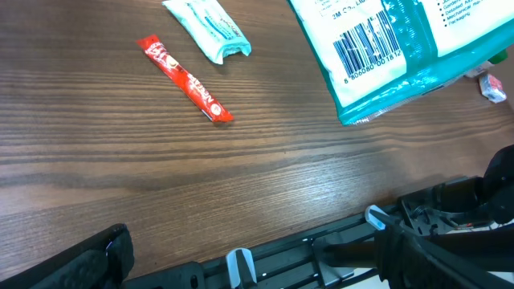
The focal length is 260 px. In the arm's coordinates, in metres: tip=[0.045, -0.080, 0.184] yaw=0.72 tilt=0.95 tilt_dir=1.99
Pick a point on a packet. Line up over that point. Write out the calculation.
Packet: pixel (218, 115)
Spot straight below the gripper: (180, 254)
Error right in the picture ≈ 0.025 m
Error up in the picture ≈ 0.163 m
Picture right, in the arm's axes = (cos(yaw), sin(yaw)) = (cos(0.72), sin(0.72)) = (0.752, 0.659)
Picture up, in the arm's axes = (-sin(yaw), cos(yaw)) = (-0.659, 0.752)
Move = error right × picture right + error up × picture up = 0.025 × (0.752, 0.659) + 0.163 × (-0.659, 0.752) = (-0.089, 0.139) m
New position = tip + move = (0.045, -0.080) + (-0.089, 0.139) = (-0.044, 0.059) m
Length of the move = √((-0.089)² + 0.139²) = 0.165 m
Already lined up (within 0.02 m)? 0.165 ≥ 0.02, so no
